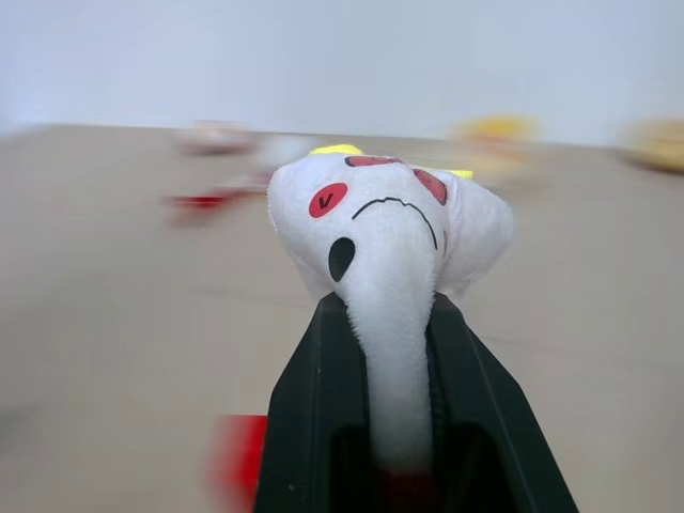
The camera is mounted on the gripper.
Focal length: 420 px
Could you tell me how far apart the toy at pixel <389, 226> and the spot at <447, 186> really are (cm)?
3.6 cm
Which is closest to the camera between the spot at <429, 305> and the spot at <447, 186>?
The spot at <429, 305>
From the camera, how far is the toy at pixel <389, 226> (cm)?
7.9 cm
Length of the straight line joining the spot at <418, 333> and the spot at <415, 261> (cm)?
1.4 cm
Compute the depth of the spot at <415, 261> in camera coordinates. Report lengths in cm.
7.5 cm
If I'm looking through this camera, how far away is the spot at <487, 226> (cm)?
10.6 cm
